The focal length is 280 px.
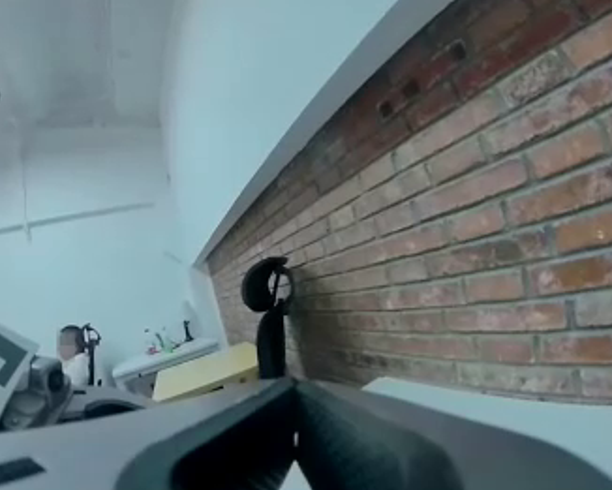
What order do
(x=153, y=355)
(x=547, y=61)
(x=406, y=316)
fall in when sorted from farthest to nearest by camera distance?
(x=153, y=355), (x=406, y=316), (x=547, y=61)

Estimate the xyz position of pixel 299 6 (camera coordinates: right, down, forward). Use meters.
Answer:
(-0.017, -0.512, 0.504)

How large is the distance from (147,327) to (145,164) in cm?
145.0

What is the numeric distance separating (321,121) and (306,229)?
0.36 metres

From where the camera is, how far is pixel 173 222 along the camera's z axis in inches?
93.60

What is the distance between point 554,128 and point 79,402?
606mm

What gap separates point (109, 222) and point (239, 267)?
1.41 m

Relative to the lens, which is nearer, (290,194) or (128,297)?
(290,194)

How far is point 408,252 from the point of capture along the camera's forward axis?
57.9cm

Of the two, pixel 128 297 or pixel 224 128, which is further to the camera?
pixel 128 297

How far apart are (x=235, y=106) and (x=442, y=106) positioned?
0.67 meters

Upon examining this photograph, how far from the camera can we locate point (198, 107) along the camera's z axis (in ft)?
4.16

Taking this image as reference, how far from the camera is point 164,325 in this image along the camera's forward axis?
6.943 feet

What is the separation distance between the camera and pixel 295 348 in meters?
1.14

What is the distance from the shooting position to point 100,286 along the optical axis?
1.96 metres

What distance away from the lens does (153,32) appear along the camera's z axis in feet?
5.32

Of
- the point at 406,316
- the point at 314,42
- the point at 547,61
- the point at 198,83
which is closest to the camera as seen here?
the point at 547,61

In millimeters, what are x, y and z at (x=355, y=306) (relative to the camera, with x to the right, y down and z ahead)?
(136, 171, 762)

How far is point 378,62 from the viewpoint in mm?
472

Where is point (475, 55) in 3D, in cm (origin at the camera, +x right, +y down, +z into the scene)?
(27.4, -30.9, 36.8)

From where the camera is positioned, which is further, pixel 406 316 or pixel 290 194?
pixel 290 194

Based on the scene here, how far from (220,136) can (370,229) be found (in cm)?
73.9

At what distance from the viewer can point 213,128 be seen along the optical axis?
43.88 inches
